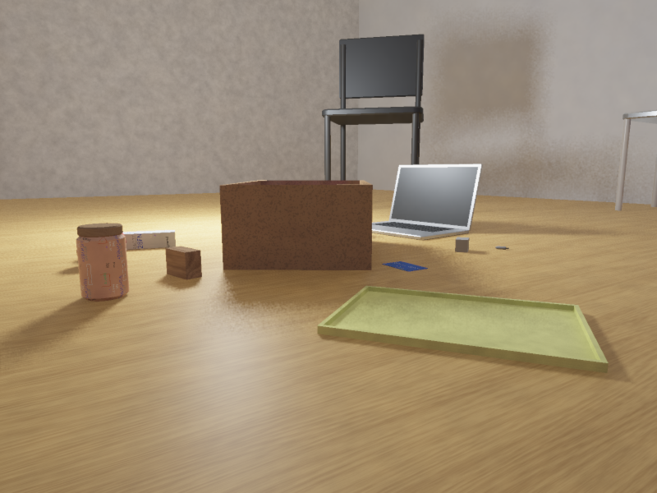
what is distance of the card at [405, 266] to the camera
(in cm) Answer: 94.3
depth from camera for the block at [461, 245]
(in cm) Answer: 110.6
Please identify which of the laptop at [432, 201] and the spot at pixel [497, 351] is nearest the camera. Answer: spot at pixel [497, 351]
